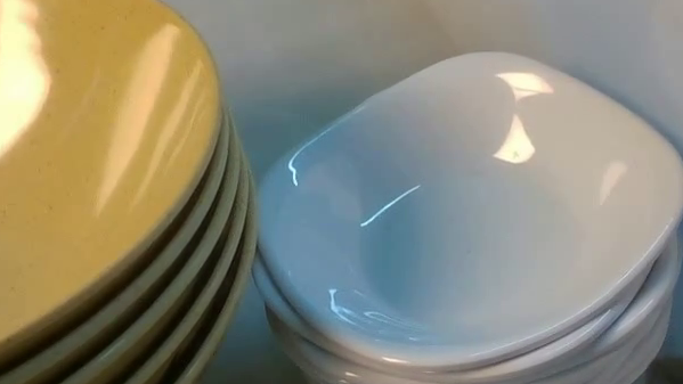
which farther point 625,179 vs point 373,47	point 373,47
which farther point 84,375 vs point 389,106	point 389,106
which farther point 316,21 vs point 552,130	point 316,21
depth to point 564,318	11.3 inches
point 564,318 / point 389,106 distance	4.4 inches
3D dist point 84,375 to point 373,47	12.2 inches
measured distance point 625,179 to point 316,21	10.4 inches
